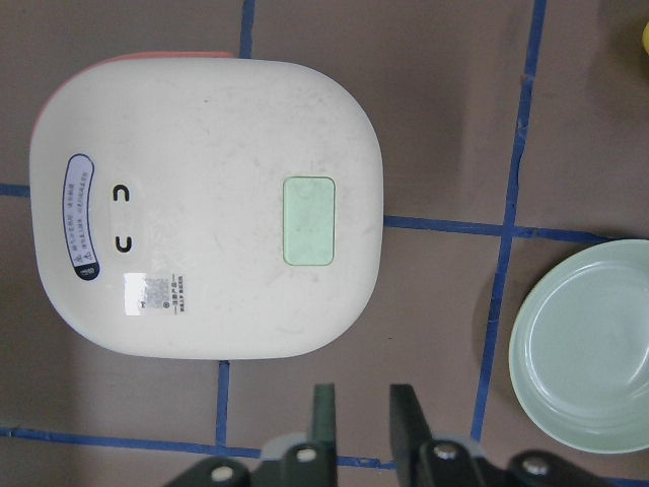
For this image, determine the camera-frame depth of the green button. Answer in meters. Approximately 0.23 m
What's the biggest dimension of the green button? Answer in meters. Approximately 0.04 m
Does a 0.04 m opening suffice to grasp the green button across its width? Yep
